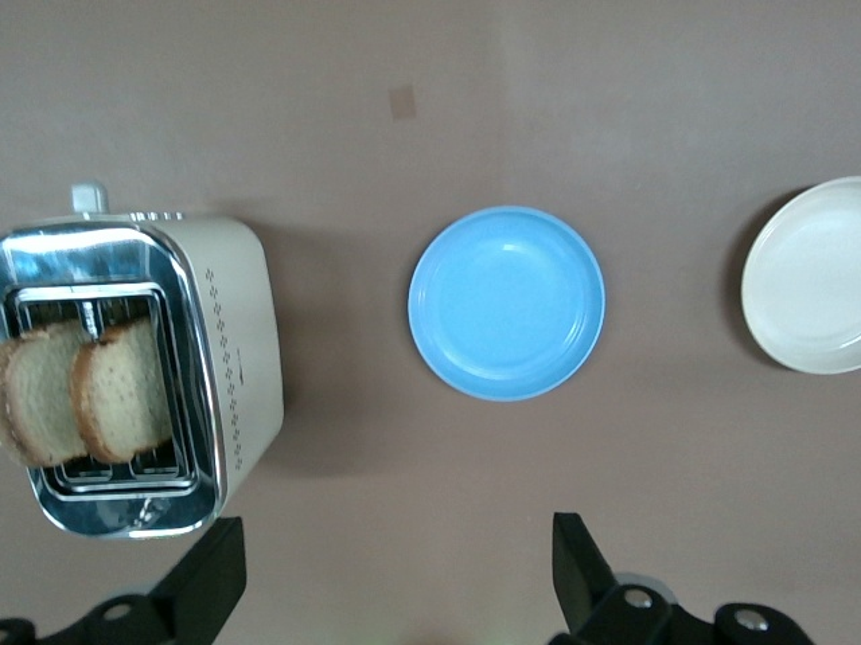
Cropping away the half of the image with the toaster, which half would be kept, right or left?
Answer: right
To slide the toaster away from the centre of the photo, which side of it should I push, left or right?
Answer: right
